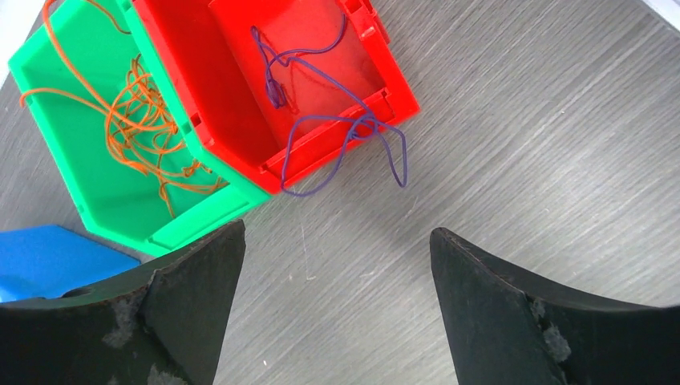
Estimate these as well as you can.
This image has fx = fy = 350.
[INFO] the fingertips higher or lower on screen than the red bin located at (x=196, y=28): lower
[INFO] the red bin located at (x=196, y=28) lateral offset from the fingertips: left 10.2 centimeters
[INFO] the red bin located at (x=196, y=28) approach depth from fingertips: 16.8 centimeters
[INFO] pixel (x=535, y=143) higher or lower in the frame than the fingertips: higher
